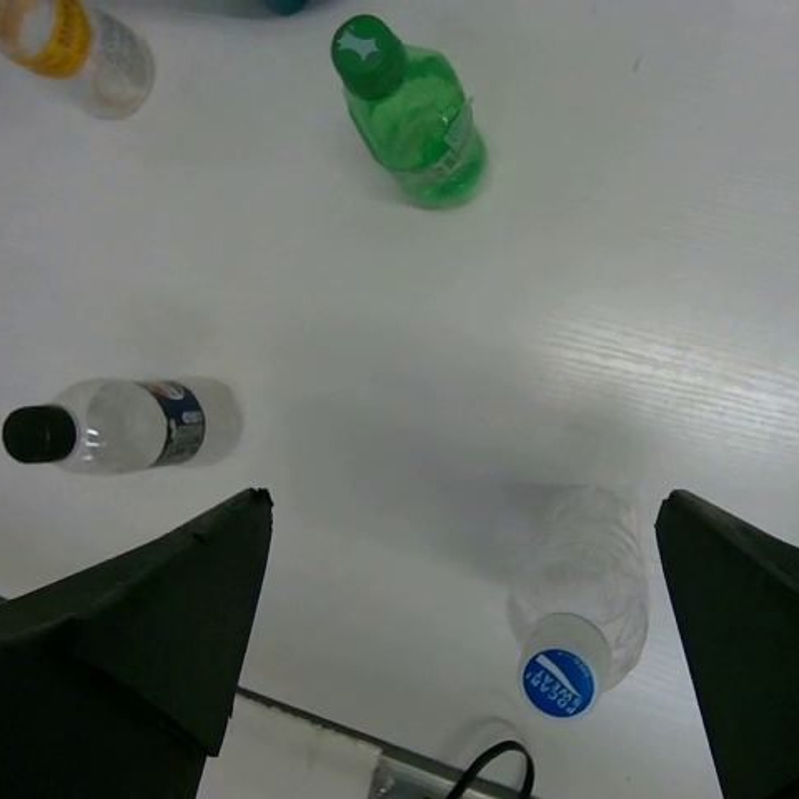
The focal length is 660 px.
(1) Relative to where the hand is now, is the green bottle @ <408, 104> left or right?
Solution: left
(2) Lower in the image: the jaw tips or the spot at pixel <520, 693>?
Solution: the spot at pixel <520, 693>
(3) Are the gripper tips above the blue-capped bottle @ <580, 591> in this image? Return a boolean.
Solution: true
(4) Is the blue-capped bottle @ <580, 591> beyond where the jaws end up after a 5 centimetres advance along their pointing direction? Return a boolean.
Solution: false
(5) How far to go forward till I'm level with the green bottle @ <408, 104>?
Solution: 24.0 centimetres
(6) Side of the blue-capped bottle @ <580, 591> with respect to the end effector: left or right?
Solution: right
